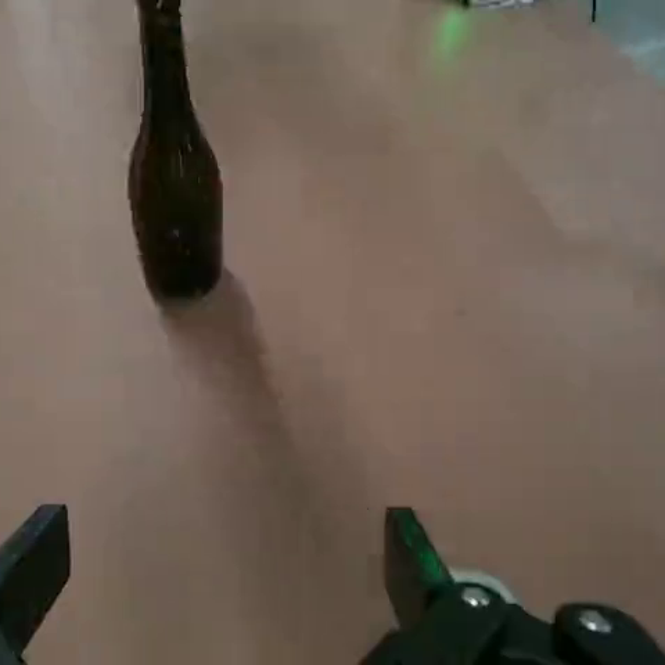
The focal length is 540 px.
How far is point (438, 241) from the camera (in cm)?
63.4
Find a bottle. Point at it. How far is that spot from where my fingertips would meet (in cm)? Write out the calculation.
Where the fingertips would meet: pixel (230, 514), depth ≈ 15.6 cm
Bottle: pixel (175, 186), depth ≈ 45.1 cm
Forward = object depth − fingertip depth = 45.1 − 15.6 = 29.5 cm
Right of the fingertips ≈ -6.2 cm
Down from the fingertips ≈ -18.0 cm
Total distance = √(forward² + right² + down²) = √(29.5² + (-6.2)² + (-18.0)²) = 35.1 cm
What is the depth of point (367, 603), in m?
0.431
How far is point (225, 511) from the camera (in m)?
0.462
